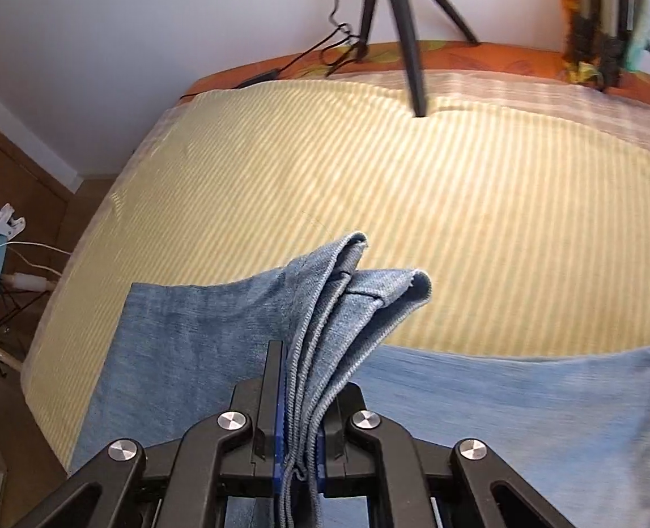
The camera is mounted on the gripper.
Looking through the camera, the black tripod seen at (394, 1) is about 26.3 centimeters away.
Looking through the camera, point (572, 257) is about 20.6 centimeters away.
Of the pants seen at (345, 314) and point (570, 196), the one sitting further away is point (570, 196).
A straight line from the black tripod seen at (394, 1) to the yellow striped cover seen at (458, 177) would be 18.6 centimeters long.
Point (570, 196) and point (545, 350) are 12.6 centimeters apart.
